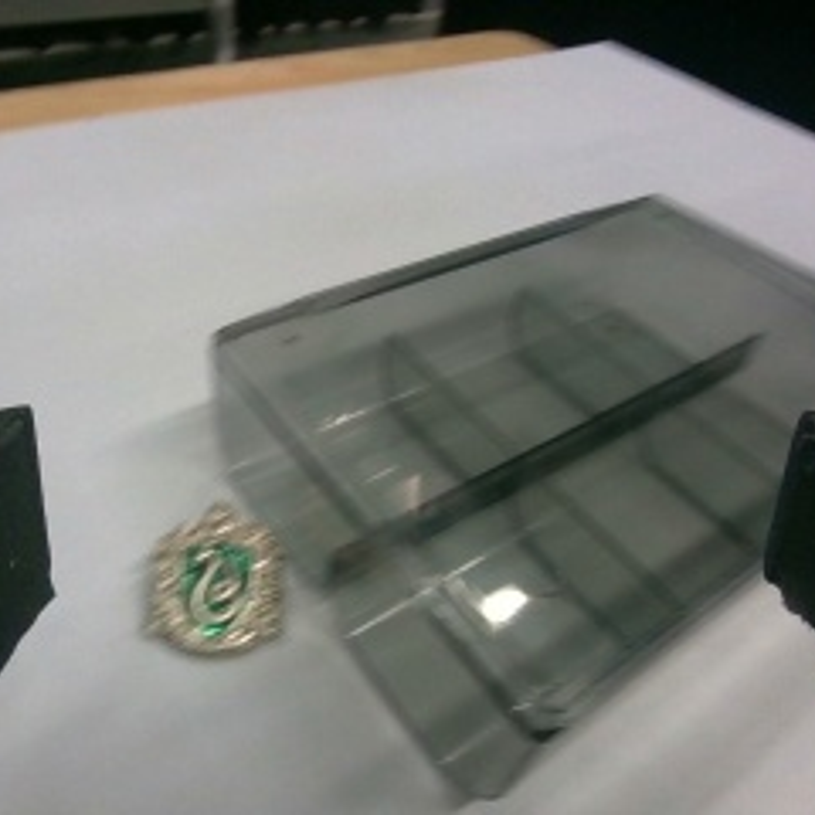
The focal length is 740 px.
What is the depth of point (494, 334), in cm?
27.3
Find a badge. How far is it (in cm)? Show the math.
Position in the image: (215, 578)
Edge pixels: (213, 504), (213, 653)
Apparent size = 653 - 504 = 149 px
True size: about 3.7 cm
Depth = focal length * true size / apparent size = 740 * 3.7 / 149 = 18.4 cm
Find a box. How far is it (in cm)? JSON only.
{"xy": [585, 460], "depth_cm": 23.0}
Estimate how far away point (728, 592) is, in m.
0.154
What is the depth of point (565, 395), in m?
0.258
